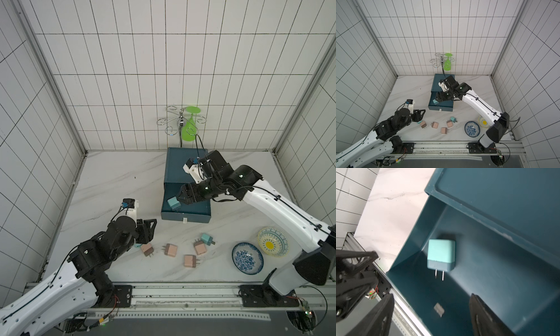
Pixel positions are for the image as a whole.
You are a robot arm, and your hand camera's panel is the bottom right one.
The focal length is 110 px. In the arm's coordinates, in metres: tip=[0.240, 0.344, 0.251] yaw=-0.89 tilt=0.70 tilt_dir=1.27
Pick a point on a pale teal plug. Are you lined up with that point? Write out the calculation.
Pale teal plug: at (440, 255)
Spot straight below the gripper: (457, 278)
Error right in the picture ≈ -0.019 m
Error up in the picture ≈ 0.035 m
Picture right, in the arm's axes = (cos(yaw), sin(yaw)) = (cos(-0.89), sin(-0.89)) = (0.629, -0.777)
Picture up, in the arm's axes = (-sin(yaw), cos(yaw)) = (0.777, 0.629)
Move = error right × picture right + error up × picture up = -0.019 × (0.629, -0.777) + 0.035 × (0.777, 0.629) = (0.015, 0.037) m
New position = tip + move = (0.240, 0.344) + (0.015, 0.037) = (0.255, 0.381) m
Distance to move = √(0.015² + 0.037²) = 0.040 m
Lined up (within 0.02 m)? 0.040 ≥ 0.02, so no
